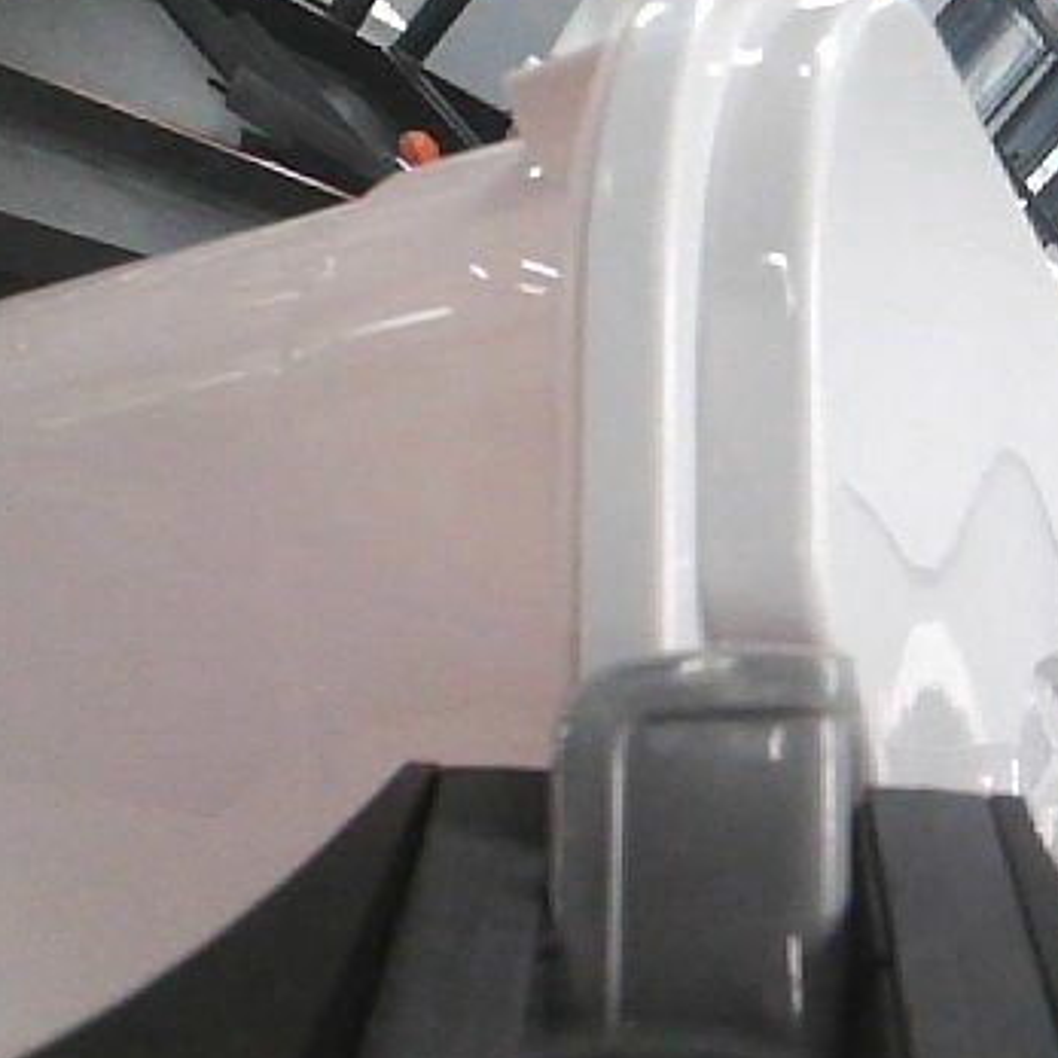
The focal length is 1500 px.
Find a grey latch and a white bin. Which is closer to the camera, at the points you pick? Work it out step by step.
Grey latch: pixel (699, 775), depth: about 9.7 cm
White bin: pixel (196, 577), depth: about 15.2 cm
Depths: 9.7 < 15.2
Closer to the camera: grey latch
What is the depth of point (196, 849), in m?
0.151
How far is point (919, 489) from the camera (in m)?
0.146
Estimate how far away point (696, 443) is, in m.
0.113
